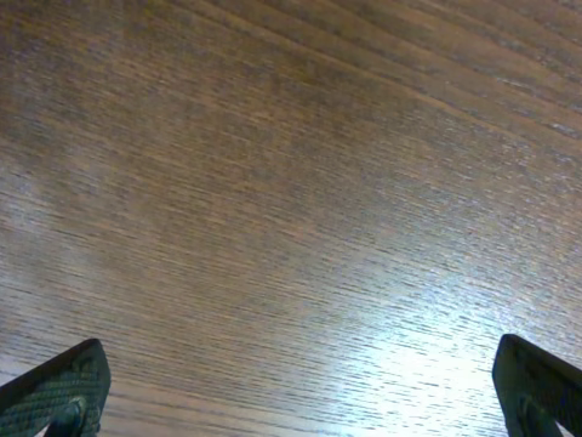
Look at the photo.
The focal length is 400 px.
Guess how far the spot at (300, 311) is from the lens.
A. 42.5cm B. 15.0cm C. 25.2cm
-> B. 15.0cm
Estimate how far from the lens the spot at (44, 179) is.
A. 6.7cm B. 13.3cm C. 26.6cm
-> B. 13.3cm
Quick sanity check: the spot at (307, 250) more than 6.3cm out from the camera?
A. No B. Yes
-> B. Yes
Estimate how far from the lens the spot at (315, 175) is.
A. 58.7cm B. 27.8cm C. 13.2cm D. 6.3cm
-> C. 13.2cm
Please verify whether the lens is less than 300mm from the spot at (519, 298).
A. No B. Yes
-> B. Yes
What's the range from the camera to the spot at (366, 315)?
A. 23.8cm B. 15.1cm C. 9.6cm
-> B. 15.1cm
